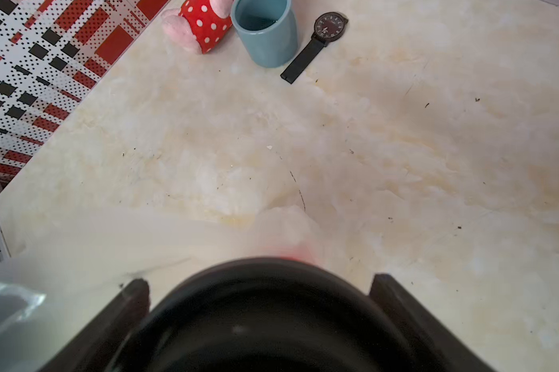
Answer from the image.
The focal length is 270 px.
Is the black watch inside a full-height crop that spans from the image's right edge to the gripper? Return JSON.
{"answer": "yes"}
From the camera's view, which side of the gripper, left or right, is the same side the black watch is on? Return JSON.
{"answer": "right"}
